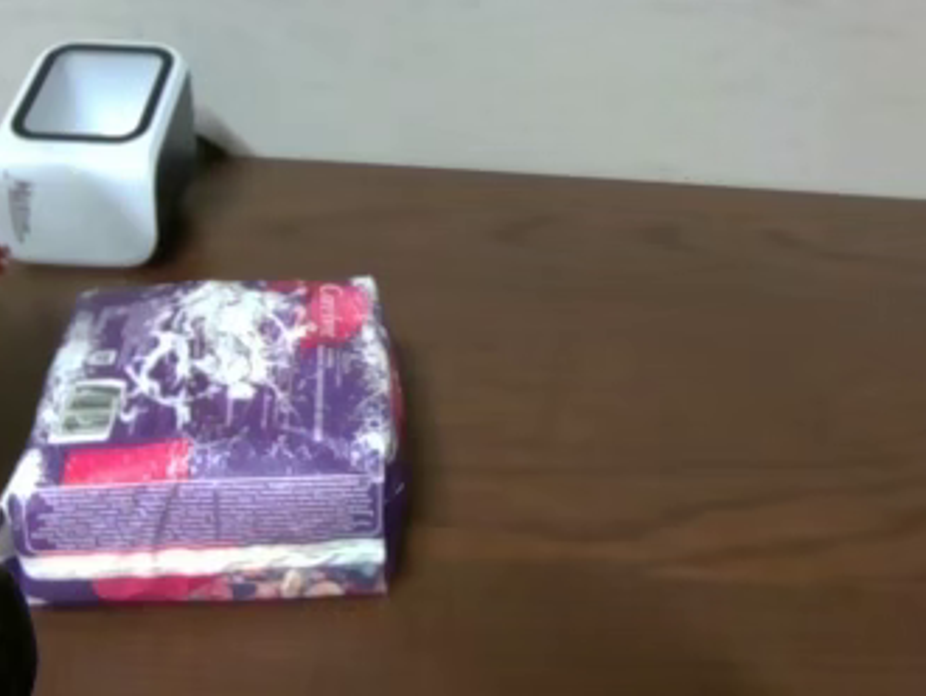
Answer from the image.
Straight-line check: does the white barcode scanner at column 91, row 150 lie within 20cm of the fingertips? (Y/N) N
The white barcode scanner at column 91, row 150 remains still. In the picture, must the purple snack pack at column 209, row 481 travel down or up to get to it? Up
which direction should the gripper slide sideways so it gets closer to the purple snack pack at column 209, row 481? Left
The purple snack pack at column 209, row 481 is fixed. To meet it, should the white barcode scanner at column 91, row 150 go farther from the camera or closer to the camera? Reply with one of those two words. Closer
